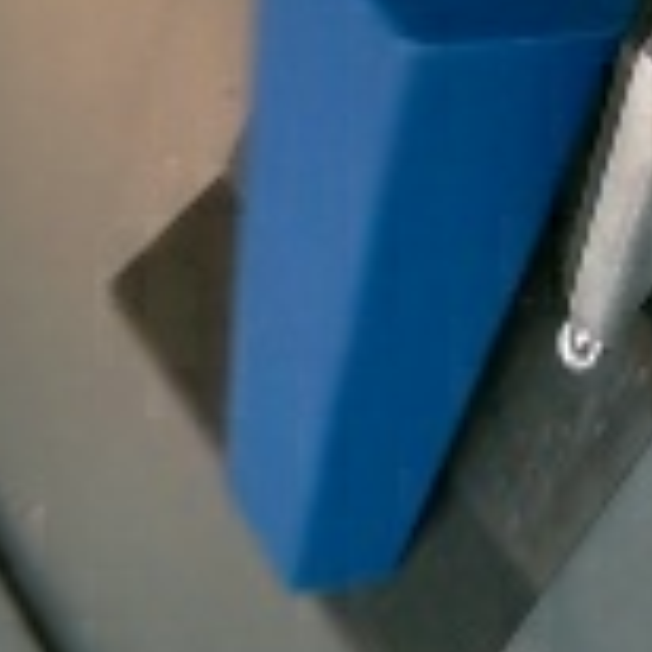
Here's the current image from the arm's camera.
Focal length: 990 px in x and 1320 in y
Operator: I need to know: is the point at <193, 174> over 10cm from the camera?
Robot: Yes
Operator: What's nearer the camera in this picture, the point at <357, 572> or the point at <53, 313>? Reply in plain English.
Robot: Going with the point at <357, 572>.
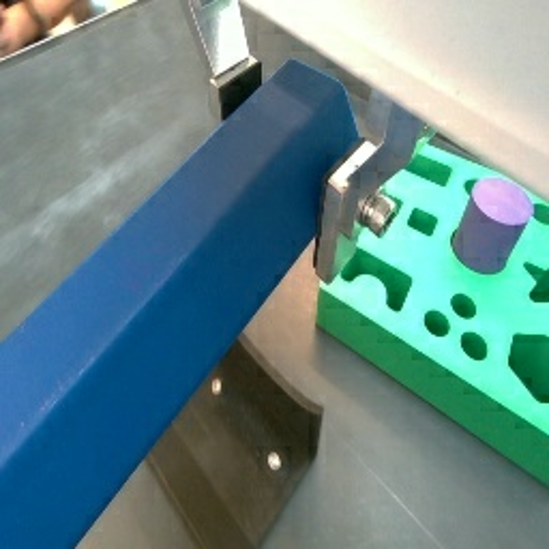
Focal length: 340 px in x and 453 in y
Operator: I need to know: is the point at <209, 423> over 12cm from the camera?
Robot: Yes
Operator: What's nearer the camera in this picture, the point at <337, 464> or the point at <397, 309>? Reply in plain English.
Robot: Going with the point at <337, 464>.
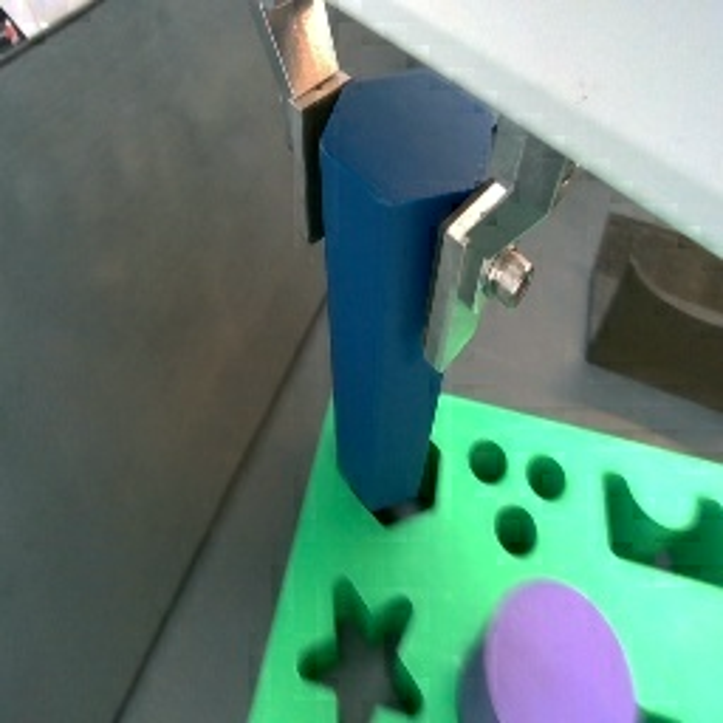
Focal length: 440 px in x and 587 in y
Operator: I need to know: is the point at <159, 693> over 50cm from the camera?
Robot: No
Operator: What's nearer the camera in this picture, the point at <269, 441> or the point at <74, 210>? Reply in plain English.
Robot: Going with the point at <74, 210>.
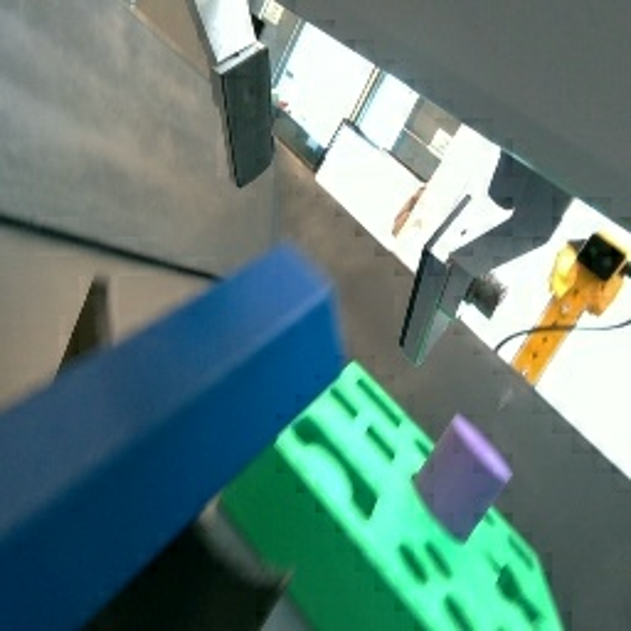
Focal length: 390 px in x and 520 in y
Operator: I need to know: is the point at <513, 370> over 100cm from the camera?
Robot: No
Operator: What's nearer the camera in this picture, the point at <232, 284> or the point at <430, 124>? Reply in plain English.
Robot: Going with the point at <232, 284>.
